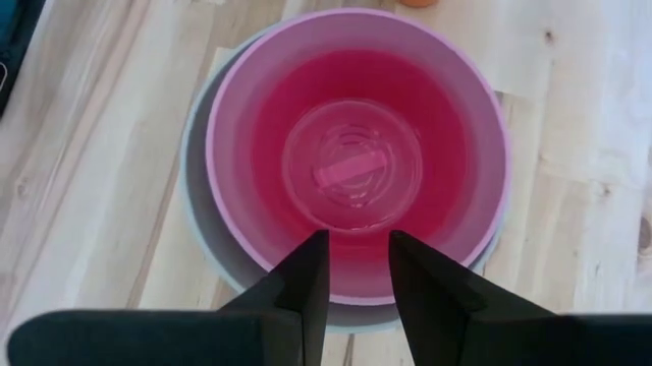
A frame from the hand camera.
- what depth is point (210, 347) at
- 3.5 centimetres from the camera.
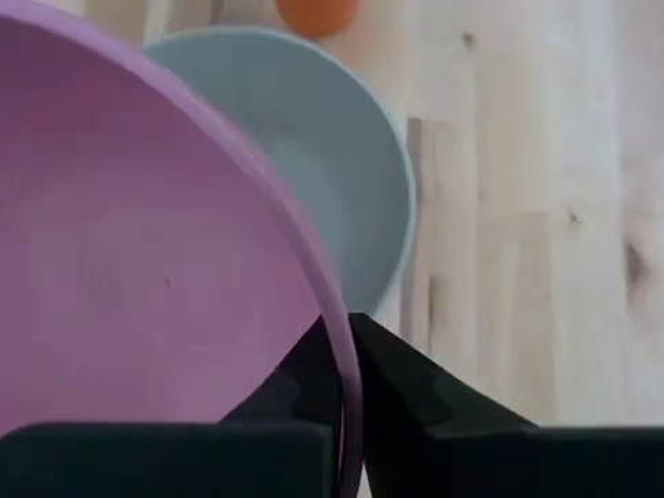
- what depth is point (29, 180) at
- 11.4 centimetres from the camera.
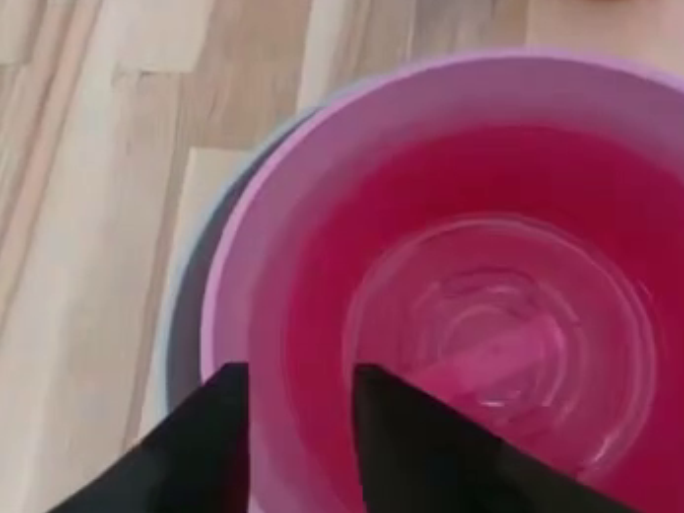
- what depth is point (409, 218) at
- 21.1 centimetres from the camera.
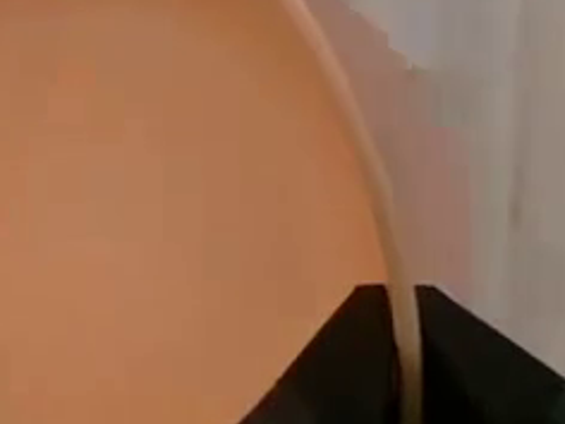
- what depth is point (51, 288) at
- 16.5 centimetres from the camera.
